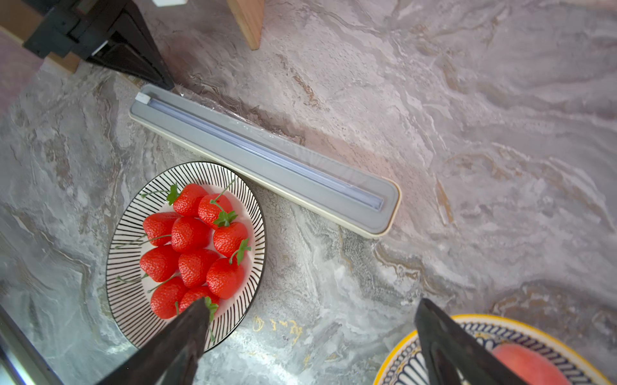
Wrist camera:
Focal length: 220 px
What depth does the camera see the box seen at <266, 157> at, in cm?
23.3 centimetres
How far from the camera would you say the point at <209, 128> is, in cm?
25.6 centimetres
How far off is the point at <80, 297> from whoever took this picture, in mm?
300 millimetres
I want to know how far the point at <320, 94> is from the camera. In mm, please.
314 millimetres
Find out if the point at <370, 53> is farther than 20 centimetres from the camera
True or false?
true
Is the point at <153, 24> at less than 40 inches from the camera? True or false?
true
